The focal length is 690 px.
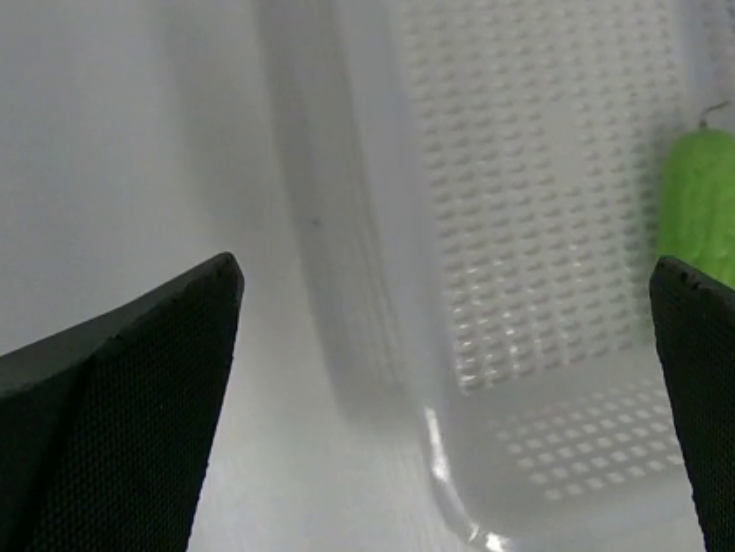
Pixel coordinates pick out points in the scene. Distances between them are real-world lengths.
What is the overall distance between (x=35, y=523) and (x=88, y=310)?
276 mm

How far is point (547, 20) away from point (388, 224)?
182mm

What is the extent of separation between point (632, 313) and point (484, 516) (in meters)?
0.173

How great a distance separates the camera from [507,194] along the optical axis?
37.2cm

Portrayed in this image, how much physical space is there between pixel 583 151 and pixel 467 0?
0.108m

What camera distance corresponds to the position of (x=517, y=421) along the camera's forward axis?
1.167ft

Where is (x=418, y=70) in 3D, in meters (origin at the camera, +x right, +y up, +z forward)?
(0.027, 0.110, 0.360)

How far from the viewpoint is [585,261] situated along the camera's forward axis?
0.384m

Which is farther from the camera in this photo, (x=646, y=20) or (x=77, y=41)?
(x=646, y=20)

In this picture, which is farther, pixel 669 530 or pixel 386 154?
pixel 669 530

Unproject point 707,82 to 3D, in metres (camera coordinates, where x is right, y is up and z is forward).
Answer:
(0.207, 0.118, 0.390)

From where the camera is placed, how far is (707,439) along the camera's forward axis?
0.350 ft

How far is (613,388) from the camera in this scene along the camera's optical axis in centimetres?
37.3

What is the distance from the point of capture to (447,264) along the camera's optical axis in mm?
364

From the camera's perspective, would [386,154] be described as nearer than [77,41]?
Yes

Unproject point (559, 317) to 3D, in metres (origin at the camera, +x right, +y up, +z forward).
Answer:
(0.109, -0.023, 0.381)

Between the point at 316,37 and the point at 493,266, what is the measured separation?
15.4 cm

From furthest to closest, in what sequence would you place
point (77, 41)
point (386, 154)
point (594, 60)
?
point (594, 60), point (77, 41), point (386, 154)

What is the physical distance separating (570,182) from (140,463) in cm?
32.5

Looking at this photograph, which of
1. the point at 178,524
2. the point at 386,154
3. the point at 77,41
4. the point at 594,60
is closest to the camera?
the point at 178,524

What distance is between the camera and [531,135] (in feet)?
1.231

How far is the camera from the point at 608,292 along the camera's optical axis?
38.7 cm

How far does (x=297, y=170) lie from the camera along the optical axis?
1.170 ft
